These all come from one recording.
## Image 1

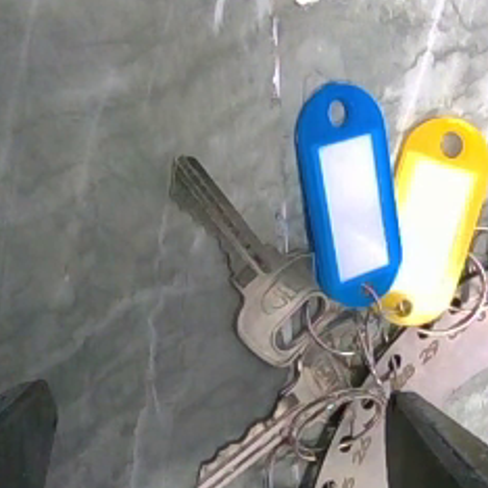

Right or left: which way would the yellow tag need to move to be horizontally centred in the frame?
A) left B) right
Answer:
A
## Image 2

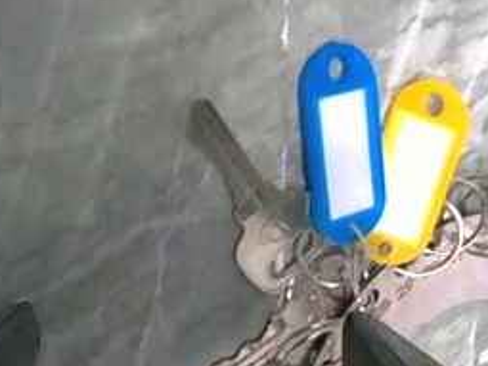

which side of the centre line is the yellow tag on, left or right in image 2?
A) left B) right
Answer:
B
